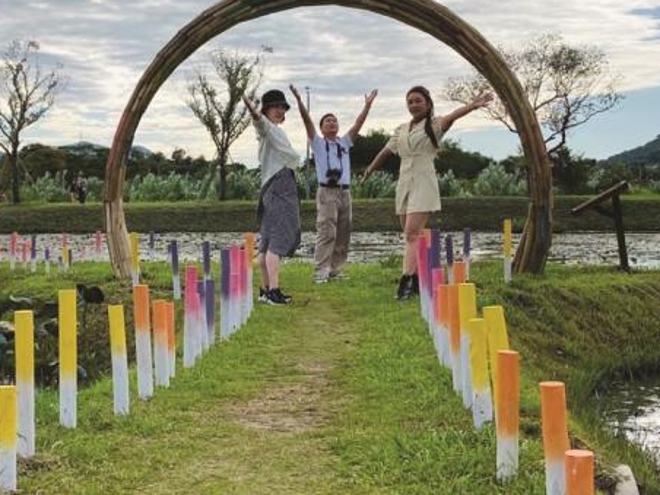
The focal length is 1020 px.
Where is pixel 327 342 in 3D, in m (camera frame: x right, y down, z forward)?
(-0.03, 0.83, 9.07)

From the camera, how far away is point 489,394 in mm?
5939

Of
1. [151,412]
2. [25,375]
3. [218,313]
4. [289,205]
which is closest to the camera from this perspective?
[25,375]

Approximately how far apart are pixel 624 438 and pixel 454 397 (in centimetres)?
179

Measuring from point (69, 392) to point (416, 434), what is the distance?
6.58 feet

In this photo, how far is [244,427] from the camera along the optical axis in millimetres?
6135

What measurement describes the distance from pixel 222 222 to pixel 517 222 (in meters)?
8.64

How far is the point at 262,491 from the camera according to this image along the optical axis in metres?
4.90

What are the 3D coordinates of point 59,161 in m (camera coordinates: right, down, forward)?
(-17.57, -5.57, 64.81)

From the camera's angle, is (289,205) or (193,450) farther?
(289,205)

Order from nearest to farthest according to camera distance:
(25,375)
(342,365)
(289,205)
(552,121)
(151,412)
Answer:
(25,375) → (151,412) → (342,365) → (289,205) → (552,121)

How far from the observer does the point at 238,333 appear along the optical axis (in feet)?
31.2

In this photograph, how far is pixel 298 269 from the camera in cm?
1531

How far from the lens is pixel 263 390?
282 inches

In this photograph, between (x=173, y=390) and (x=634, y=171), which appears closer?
(x=173, y=390)

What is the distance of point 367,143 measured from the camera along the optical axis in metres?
57.1

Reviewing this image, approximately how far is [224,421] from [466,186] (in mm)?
35555

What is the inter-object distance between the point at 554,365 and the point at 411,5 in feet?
14.6

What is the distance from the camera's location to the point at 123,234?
12.1 m

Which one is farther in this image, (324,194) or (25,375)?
(324,194)

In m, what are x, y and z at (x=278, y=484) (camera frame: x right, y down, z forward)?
(-0.26, 1.15, 5.01)

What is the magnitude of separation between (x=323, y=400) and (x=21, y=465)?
2250mm

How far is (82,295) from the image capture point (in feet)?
37.6
